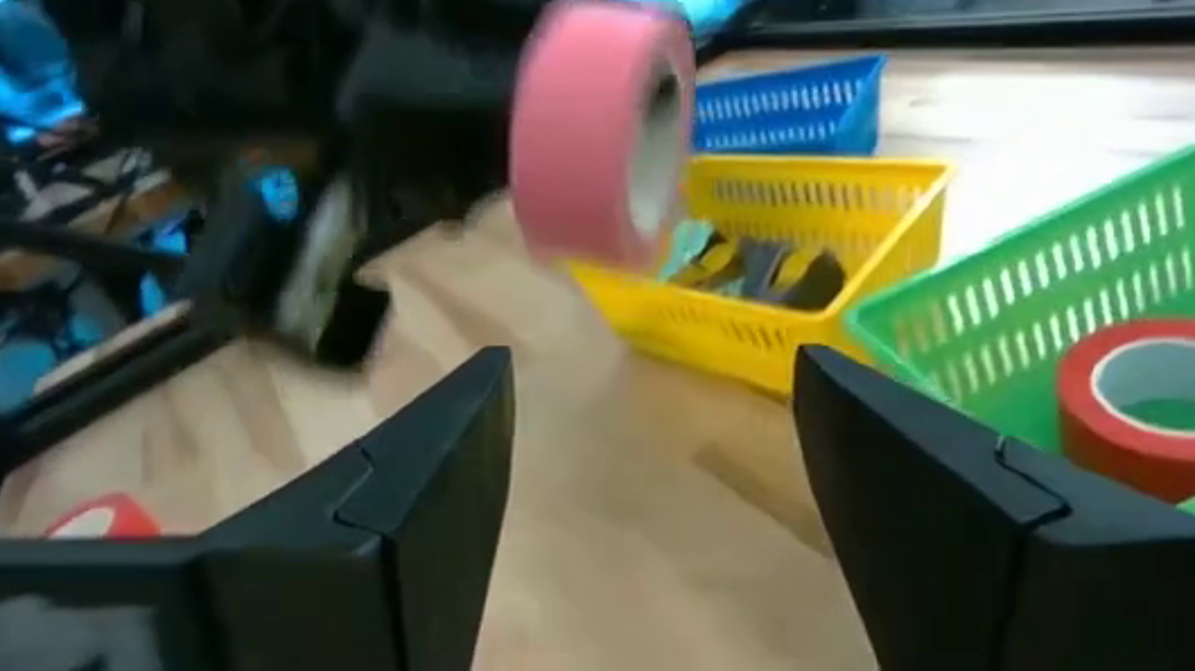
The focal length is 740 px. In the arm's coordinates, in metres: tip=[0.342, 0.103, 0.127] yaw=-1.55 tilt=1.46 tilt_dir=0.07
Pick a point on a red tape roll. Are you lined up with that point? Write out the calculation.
Red tape roll: pixel (1173, 401)
Going straight down, the gripper lands: below the picture
Gap right in the picture ≈ 0.124 m
Gap up in the picture ≈ 0.097 m
Picture right, in the arm's axes = (cos(yaw), sin(yaw)) = (cos(-1.55), sin(-1.55)) = (0.021, -1.000)
Picture up, in the arm's axes = (-sin(yaw), cos(yaw)) = (1.000, 0.021)
Move = gap right * picture right + gap up * picture up = 0.124 * (0.021, -1.000) + 0.097 * (1.000, 0.021) = (0.100, -0.122) m
Target = tip + move = (0.342, 0.103) + (0.100, -0.122) = (0.442, -0.019) m
Length of the move = sqrt(0.100^2 + (-0.122)^2) = 0.158 m
Lined up (within 0.02 m)? 0.158 >= 0.02, so no
